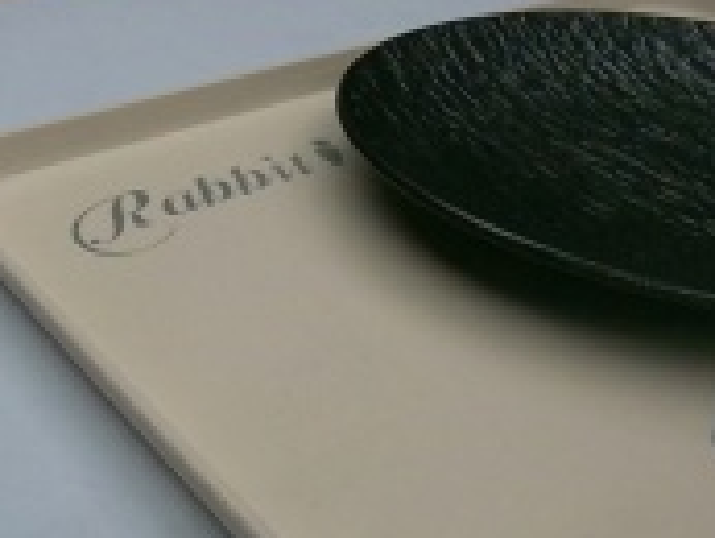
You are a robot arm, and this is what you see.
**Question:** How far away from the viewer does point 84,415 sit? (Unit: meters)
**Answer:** That's 0.186m.

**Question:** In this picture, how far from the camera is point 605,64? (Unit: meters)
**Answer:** It's about 0.348m away.

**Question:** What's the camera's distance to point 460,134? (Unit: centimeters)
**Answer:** Its depth is about 29.2cm.

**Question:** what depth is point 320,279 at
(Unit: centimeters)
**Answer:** Approximately 23.8cm.

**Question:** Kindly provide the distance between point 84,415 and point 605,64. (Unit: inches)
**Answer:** Approximately 9.5in.

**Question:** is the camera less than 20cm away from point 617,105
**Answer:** no

